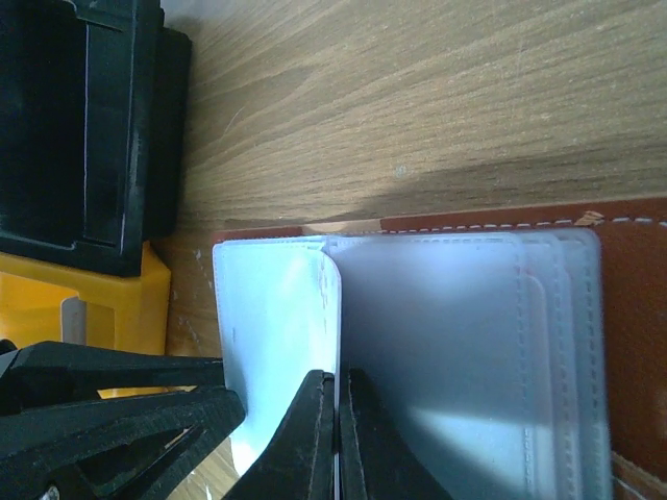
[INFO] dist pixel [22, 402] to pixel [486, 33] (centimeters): 19
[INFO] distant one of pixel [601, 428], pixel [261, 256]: pixel [261, 256]
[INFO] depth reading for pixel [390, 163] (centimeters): 10
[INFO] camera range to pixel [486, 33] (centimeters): 8
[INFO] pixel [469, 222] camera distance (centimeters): 9
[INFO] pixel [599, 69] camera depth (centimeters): 7
